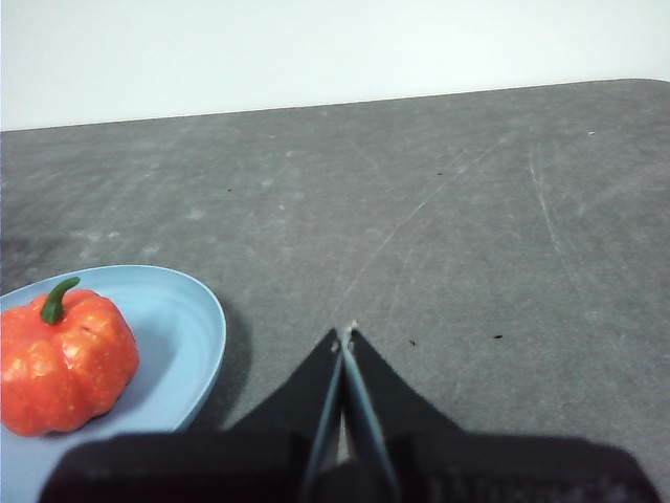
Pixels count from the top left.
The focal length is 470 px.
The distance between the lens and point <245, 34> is 26.8 in.
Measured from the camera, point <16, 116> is 29.4 in away.
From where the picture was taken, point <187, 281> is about 13.0 in away.
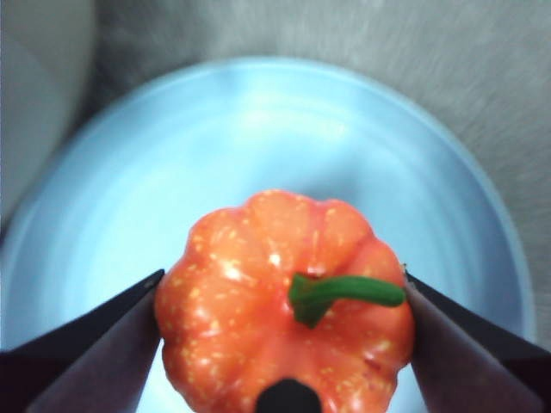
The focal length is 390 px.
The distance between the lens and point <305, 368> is 3.7 in.
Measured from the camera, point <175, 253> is 6.8 in away.
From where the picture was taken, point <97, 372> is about 3.7 in away.
